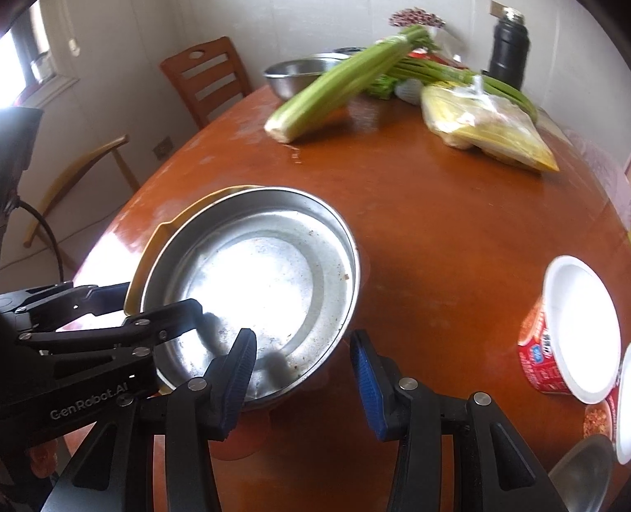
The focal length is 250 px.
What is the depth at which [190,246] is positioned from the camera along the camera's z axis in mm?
164

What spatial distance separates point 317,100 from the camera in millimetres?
268

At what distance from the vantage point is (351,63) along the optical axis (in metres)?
0.28

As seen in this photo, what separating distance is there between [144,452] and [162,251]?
5.32 inches

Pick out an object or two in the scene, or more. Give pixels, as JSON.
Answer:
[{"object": "red instant-noodle cup", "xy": [550, 350]}]

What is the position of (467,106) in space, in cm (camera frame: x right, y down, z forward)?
(20.5, -20.3, 25.4)

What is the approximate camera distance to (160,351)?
12.5 centimetres

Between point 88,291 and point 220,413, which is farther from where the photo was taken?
point 88,291

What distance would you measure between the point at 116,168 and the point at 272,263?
3.251 ft

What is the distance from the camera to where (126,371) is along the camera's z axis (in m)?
0.06

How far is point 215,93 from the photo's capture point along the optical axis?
2.776 ft

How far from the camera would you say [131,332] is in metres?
0.09

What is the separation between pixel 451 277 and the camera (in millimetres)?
178

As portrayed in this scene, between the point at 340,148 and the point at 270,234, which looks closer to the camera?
the point at 270,234

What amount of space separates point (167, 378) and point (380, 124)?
1.235 ft

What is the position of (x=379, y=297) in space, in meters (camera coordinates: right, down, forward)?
(0.045, 0.029, 0.173)

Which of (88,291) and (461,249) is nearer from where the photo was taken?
(88,291)

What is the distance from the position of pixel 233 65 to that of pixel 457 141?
1.09m
